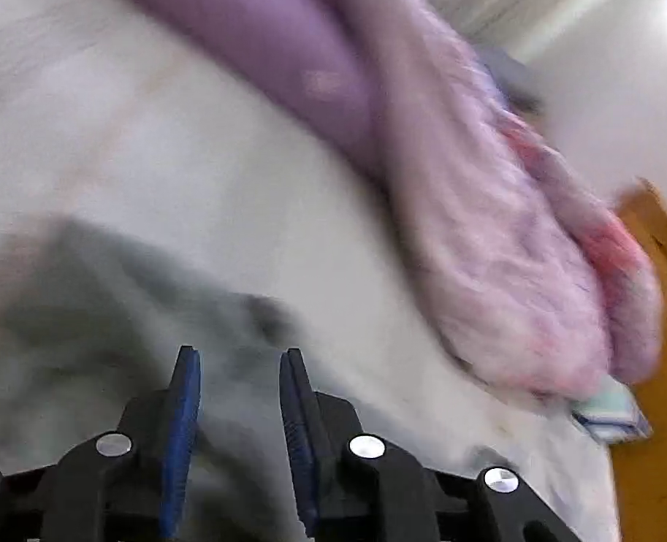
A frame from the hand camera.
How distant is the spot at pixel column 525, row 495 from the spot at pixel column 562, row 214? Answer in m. 0.823 metres.
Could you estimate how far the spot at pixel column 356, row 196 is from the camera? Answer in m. 0.525 metres.
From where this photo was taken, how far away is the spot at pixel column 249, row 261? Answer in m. 0.319 metres.
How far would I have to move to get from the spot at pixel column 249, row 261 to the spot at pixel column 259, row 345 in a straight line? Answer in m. 0.086 metres.
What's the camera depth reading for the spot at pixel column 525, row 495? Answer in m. 0.069 metres.
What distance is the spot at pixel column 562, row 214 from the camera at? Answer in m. 0.772 metres.
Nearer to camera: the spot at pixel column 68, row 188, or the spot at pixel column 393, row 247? The spot at pixel column 68, row 188.
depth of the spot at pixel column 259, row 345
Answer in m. 0.251 metres.
